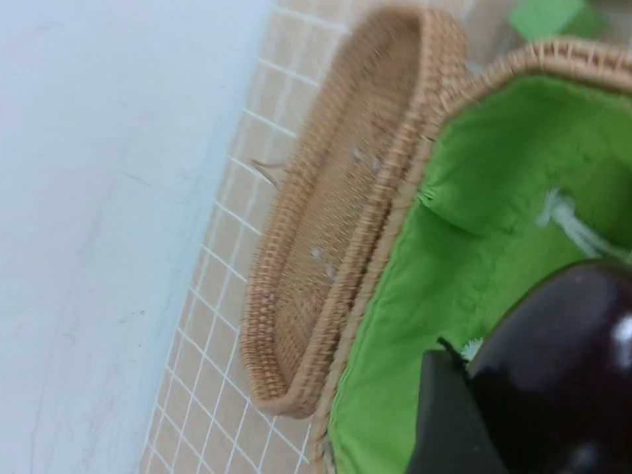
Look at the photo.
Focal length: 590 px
Where in the image do you see a glossy dark purple eggplant, and how far from the camera (in mm)? Answer: (588,356), 92 millimeters
What's the range from the camera to point (399,52)? Answer: Roughly 374 millimeters from the viewpoint.
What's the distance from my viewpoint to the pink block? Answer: This photo doesn't show any pink block.
